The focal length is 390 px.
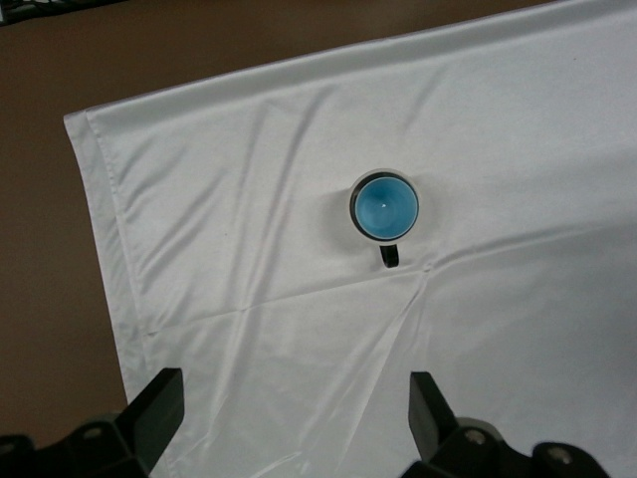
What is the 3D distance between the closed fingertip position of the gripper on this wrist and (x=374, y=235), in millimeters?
329

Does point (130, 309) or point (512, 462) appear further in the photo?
point (130, 309)

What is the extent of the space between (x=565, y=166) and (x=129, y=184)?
0.637 metres

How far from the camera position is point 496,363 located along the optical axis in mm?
556

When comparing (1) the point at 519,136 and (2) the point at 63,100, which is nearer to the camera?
(1) the point at 519,136

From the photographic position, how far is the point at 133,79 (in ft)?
1.886

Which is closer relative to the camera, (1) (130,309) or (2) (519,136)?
(2) (519,136)

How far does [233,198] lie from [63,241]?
27.5 centimetres

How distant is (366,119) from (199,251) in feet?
1.026

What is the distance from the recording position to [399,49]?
549 mm

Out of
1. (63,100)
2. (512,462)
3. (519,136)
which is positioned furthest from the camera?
(63,100)

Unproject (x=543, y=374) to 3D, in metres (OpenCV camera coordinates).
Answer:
(0.322, 0.190, 0.553)

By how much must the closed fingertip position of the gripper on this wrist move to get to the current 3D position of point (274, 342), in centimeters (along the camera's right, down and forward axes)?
(-6.0, 8.4, 40.8)

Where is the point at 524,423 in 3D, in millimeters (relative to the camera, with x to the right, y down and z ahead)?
(295, 263, 557)

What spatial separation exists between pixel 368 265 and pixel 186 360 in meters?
0.309

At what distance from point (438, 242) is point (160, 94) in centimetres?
46.2

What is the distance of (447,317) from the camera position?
558mm

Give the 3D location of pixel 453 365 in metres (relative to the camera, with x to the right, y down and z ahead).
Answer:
(0.192, 0.178, 0.559)

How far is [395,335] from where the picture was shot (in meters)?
0.562

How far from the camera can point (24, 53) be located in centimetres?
58.3

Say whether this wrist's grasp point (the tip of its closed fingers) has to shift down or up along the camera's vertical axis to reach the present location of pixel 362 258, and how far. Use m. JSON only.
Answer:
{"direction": "up", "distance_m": 0.040}

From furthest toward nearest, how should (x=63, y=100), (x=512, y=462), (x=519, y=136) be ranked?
(x=63, y=100), (x=519, y=136), (x=512, y=462)

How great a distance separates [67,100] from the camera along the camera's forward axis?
1.908ft

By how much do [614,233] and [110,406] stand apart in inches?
31.01

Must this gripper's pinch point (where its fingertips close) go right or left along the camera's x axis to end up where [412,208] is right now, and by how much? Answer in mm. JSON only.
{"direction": "right", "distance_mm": 122}

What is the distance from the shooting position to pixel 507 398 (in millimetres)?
557

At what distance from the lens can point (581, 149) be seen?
54.2 cm
